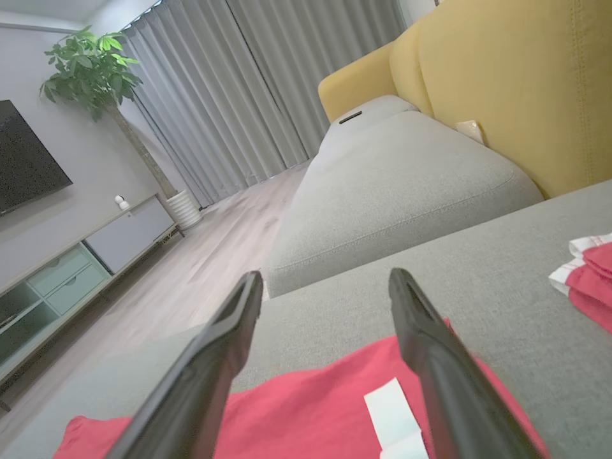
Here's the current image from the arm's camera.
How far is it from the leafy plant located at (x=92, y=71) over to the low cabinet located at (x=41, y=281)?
approx. 1.98 m

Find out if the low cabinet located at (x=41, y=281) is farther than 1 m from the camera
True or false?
true

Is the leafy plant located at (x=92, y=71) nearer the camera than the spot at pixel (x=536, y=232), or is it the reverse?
the spot at pixel (x=536, y=232)

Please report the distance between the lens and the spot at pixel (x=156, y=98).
approx. 3.86 m

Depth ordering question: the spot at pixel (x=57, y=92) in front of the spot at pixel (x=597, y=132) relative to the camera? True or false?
false

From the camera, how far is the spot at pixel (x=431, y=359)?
approx. 0.07 m

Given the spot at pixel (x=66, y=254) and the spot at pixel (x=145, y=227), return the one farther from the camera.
the spot at pixel (x=145, y=227)

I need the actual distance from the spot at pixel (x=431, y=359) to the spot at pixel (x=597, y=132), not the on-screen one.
approx. 0.54 m

